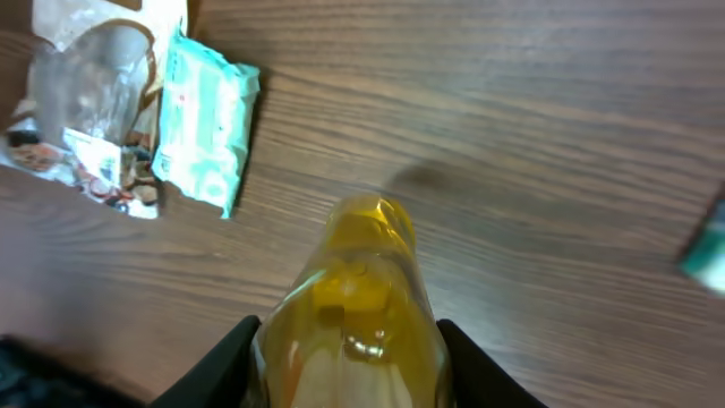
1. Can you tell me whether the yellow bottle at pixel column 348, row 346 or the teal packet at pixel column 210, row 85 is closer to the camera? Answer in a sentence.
Comparing the yellow bottle at pixel column 348, row 346 with the teal packet at pixel column 210, row 85, the nearer to the camera is the yellow bottle.
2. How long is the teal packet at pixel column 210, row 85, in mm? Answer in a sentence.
Measured end to end, the teal packet at pixel column 210, row 85 is approximately 111 mm.
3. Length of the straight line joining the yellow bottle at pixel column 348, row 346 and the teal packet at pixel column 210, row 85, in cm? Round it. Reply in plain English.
Straight-line distance, the yellow bottle at pixel column 348, row 346 to the teal packet at pixel column 210, row 85: 22 cm.
